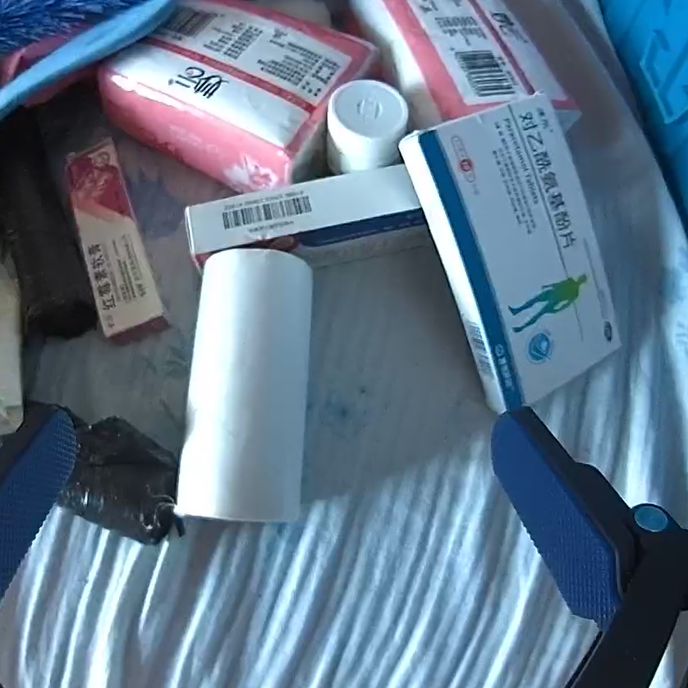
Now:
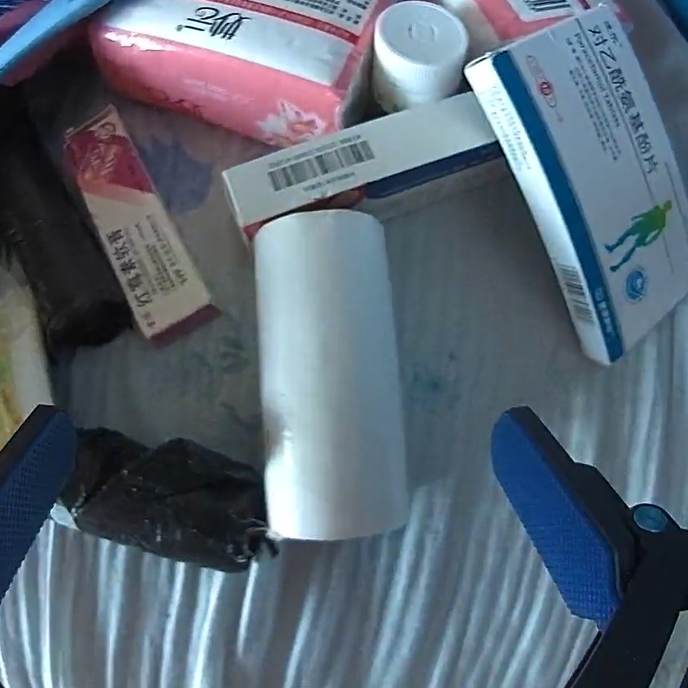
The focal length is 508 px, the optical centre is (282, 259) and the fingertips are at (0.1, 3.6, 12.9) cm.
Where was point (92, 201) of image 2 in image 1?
[80, 216]
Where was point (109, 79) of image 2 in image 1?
[110, 116]
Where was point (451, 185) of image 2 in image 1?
[385, 243]
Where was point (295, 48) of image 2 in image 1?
[260, 112]
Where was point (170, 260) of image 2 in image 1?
[135, 275]
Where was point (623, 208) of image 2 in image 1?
[533, 277]
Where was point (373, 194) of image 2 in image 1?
[308, 242]
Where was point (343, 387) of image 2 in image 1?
[257, 400]
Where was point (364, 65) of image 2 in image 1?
[318, 132]
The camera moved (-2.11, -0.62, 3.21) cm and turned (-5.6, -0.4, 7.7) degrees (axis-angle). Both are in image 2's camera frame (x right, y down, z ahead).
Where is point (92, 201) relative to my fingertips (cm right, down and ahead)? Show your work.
In image 1: (80, 216)
Lens distortion: too large to triangulate
Depth by eye ≈ 19.0 cm
Right of the camera ≈ -7.5 cm
Down from the camera ≈ -2.3 cm
From the fingertips = (right, down, depth) - fingertips = (-7.5, -2.3, 19.0) - (0.1, 3.6, 12.9) = (-7.6, -5.9, 6.1) cm
Would closing now pinch that exact spot? no
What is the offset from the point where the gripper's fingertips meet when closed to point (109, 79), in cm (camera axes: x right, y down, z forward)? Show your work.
In image 1: (110, 116)
Lens distortion: large, but it mostly cancels out here
With the camera's turn undone = (110, 116) rotated by (5.6, 0.4, -7.7) degrees = (87, 87)
Disparity in x = 87 - 109 = -22 px
Pixels from centre = 87 - 282 = -195 px
Depth = (focal length · move right - pixels from centre · move ahead) / disparity = (508 · (-2.11) - (-195) · 3.21) / (-22) = (-1071.88 - (-625.95)) / (-22) = -445.93 / (-22) = 20.3 cm
Right of the camera ≈ -7.6 cm
Down from the camera ≈ -7.9 cm
From the fingertips = (right, down, depth) - fingertips = (-7.6, -7.9, 20.3) - (0.1, 3.6, 12.9) = (-7.7, -11.5, 7.4) cm
Would closing now pinch that exact spot? no
